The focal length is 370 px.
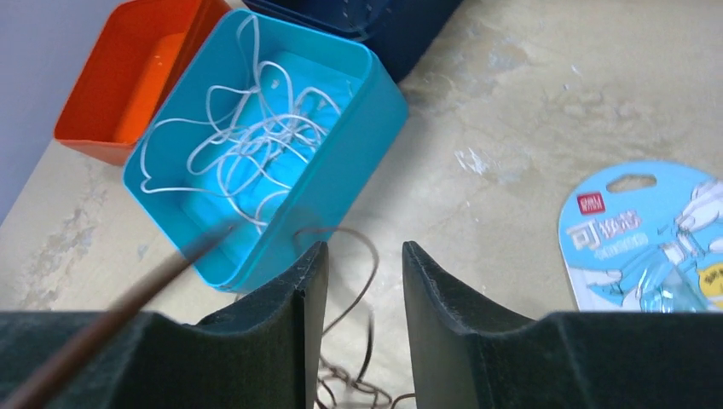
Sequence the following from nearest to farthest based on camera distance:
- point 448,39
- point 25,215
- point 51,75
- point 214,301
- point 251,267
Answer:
point 251,267
point 448,39
point 214,301
point 25,215
point 51,75

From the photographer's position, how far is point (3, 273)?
0.484 m

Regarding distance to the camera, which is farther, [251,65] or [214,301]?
[251,65]

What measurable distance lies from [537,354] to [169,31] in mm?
568

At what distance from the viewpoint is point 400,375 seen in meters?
0.219

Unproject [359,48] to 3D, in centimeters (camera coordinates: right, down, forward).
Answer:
(-0.6, -10.4, 23.7)

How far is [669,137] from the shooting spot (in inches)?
7.67

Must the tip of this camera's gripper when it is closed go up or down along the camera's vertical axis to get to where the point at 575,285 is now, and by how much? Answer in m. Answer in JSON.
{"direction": "down", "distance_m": 0.024}

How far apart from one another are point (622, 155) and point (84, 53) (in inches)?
29.01

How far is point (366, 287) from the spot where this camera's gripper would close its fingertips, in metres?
0.103

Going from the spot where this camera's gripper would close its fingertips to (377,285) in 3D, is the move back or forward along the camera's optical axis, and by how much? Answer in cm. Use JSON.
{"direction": "forward", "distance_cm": 9.4}

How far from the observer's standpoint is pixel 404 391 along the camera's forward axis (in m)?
0.215

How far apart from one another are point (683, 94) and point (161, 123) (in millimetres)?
371

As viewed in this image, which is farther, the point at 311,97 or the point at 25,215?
the point at 25,215

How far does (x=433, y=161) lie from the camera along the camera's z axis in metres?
0.254

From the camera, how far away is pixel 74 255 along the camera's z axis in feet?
1.382

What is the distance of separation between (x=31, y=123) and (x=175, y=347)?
29.02 inches

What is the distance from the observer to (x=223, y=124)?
364mm

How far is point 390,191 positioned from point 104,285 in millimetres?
323

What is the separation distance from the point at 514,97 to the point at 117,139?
1.513 feet

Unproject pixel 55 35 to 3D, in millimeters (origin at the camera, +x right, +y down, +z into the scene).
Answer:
(-471, -264, 552)

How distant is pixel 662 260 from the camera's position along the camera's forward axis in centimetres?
17.9

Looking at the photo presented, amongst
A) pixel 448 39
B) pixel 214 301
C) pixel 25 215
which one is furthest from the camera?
pixel 25 215

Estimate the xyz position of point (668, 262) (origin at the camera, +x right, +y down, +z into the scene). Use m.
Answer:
(0.145, 0.025, 0.177)

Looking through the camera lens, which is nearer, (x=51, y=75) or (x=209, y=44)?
(x=209, y=44)

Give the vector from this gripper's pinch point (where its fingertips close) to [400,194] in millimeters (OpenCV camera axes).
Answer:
(24, -26, 107)

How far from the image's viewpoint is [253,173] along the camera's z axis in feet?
1.064
